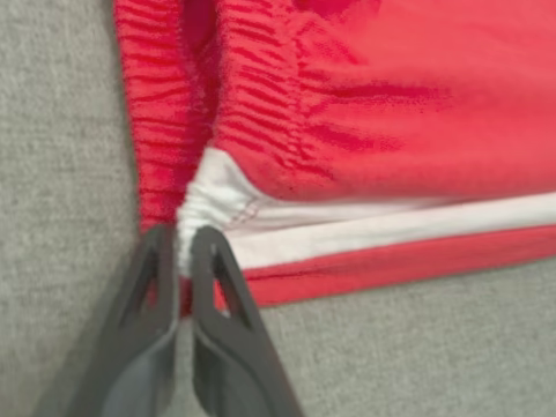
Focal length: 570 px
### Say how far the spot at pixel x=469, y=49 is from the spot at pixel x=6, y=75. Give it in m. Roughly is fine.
0.14

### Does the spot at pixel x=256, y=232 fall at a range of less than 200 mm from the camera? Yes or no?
yes

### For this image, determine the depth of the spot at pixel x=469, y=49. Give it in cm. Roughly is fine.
18

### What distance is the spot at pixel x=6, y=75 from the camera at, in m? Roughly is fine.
0.09

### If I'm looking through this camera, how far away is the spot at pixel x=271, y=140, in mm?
114

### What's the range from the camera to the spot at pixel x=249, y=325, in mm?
80

